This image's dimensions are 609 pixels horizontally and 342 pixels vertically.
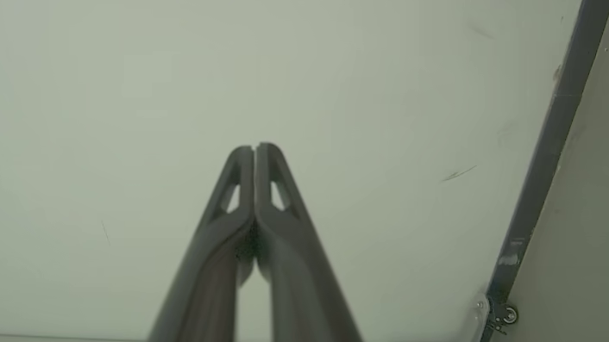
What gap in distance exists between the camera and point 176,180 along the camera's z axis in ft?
2.60

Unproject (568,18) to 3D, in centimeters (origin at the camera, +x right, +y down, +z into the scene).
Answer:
(41.0, -24.1, 72.2)

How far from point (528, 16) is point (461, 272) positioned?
1.802 ft

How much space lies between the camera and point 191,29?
64.9 centimetres

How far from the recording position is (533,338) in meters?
0.96

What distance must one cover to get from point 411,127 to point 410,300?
0.45 meters

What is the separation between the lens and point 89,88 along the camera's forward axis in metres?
0.67

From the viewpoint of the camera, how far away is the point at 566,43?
0.74 meters

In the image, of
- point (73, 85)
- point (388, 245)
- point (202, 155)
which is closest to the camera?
point (73, 85)

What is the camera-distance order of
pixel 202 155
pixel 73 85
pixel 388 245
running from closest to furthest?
pixel 73 85, pixel 202 155, pixel 388 245

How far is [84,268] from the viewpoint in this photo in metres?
0.88

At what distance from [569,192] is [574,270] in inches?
5.33

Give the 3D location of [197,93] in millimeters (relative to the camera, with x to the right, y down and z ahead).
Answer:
(-183, -132, 707)

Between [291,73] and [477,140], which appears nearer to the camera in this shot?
[291,73]

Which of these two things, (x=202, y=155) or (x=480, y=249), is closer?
(x=202, y=155)

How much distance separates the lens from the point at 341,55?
70.7 centimetres

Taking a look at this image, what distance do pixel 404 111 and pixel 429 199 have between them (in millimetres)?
207

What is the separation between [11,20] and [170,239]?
50.2 cm

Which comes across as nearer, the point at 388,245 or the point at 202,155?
the point at 202,155

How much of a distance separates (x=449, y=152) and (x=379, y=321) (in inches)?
18.39

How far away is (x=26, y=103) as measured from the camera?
670mm

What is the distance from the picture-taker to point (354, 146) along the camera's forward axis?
31.77 inches

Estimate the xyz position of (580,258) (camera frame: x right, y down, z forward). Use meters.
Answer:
(0.468, 0.148, 0.819)
